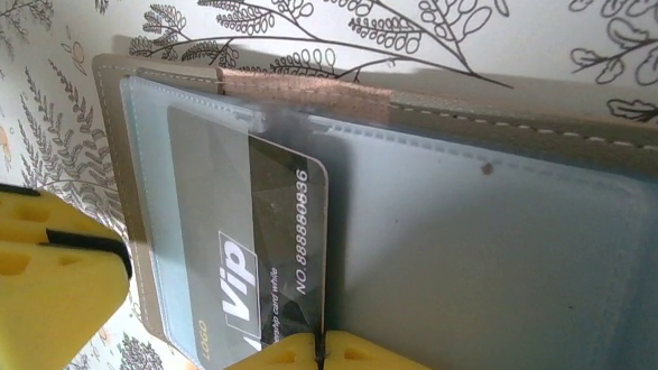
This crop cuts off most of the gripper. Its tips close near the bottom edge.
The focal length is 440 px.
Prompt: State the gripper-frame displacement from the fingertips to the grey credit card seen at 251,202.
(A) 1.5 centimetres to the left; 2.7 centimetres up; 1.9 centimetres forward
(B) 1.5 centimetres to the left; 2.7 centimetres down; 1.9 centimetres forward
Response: A

